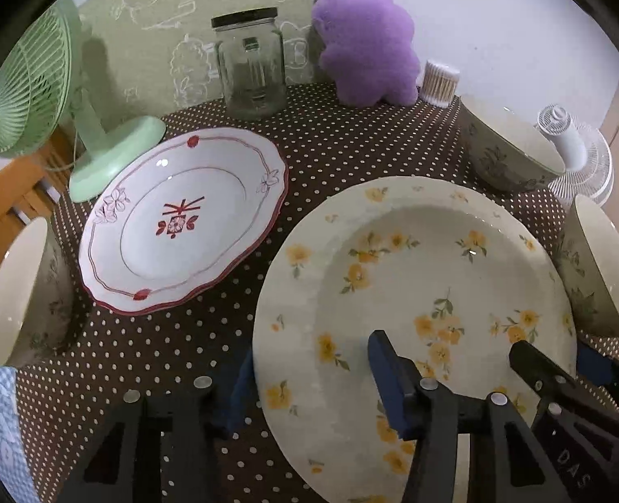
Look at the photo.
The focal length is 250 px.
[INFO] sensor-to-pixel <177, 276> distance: 14.6 centimeters
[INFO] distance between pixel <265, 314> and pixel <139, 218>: 15.6 centimeters
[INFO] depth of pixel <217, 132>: 19.9 centimeters
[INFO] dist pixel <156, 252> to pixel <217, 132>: 11.8 centimeters
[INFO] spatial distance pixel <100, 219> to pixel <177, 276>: 10.1 centimeters
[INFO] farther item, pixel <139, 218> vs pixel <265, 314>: pixel <139, 218>
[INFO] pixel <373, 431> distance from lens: 8.8 centimeters
